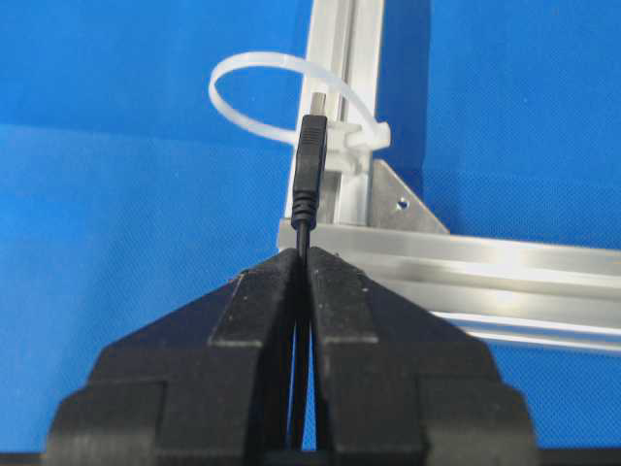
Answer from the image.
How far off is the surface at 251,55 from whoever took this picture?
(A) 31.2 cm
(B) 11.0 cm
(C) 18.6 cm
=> C
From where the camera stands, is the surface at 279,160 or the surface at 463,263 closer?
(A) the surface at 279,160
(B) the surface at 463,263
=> B
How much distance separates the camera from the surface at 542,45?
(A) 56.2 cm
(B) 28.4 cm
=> B
